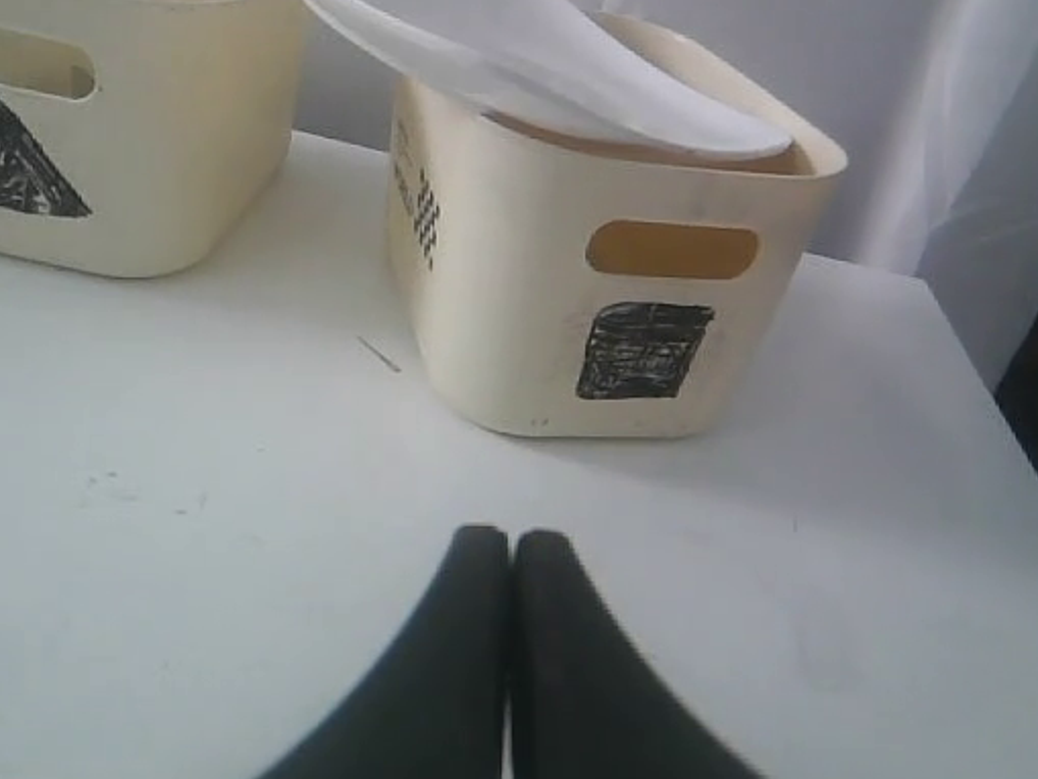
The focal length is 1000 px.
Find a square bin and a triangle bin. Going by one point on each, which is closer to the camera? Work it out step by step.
Square bin: at (604, 268), depth ~ 40.5 cm
Triangle bin: at (76, 72), depth ~ 46.1 cm
Depths: 40.5 < 46.1
Closer to the camera: square bin
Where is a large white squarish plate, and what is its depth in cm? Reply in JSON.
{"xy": [472, 15], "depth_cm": 52.7}
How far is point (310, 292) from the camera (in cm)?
53.6
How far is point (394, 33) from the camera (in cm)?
34.3
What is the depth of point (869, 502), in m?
0.469
